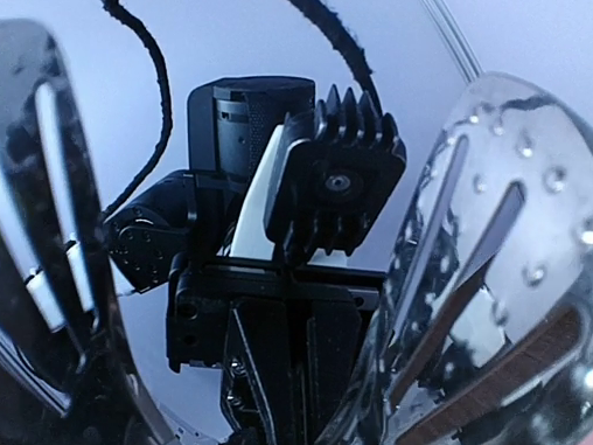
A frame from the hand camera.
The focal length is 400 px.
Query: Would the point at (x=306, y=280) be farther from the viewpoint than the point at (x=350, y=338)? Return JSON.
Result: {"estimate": true}
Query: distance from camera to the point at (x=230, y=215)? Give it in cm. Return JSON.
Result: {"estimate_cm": 23.7}
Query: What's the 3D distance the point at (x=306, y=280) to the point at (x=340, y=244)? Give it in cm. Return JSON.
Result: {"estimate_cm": 3.2}
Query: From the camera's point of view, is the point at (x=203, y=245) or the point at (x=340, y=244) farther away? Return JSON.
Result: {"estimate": "point at (x=203, y=245)"}
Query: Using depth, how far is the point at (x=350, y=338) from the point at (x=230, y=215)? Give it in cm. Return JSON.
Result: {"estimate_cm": 12.3}
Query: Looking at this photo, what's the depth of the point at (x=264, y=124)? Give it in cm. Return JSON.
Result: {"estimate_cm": 19.9}
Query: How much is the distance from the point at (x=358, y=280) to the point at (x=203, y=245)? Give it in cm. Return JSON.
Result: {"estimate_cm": 10.7}
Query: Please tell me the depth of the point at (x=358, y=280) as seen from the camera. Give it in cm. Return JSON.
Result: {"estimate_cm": 17.3}
